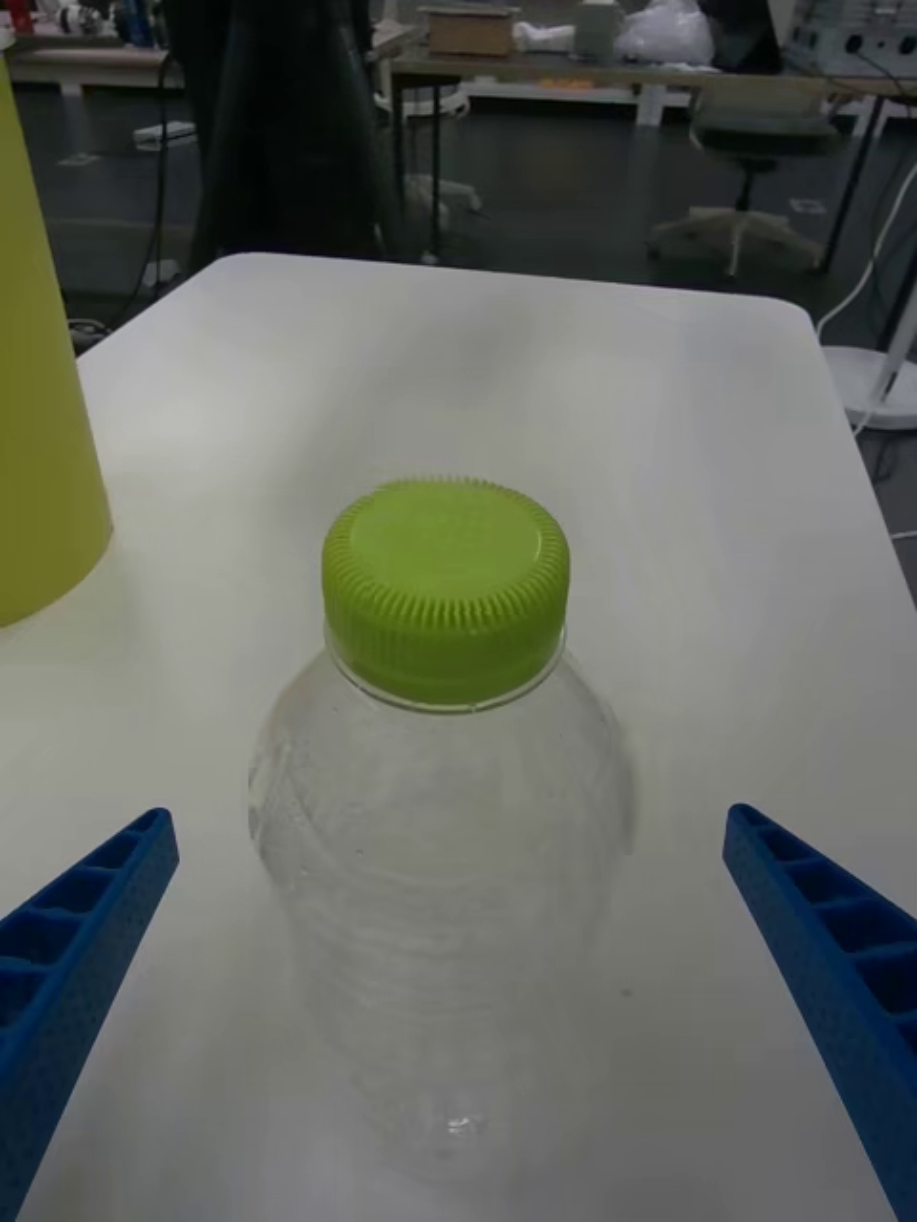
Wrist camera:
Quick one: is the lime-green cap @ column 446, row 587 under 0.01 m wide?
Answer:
no
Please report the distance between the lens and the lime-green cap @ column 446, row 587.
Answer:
Maybe 8.4 cm.
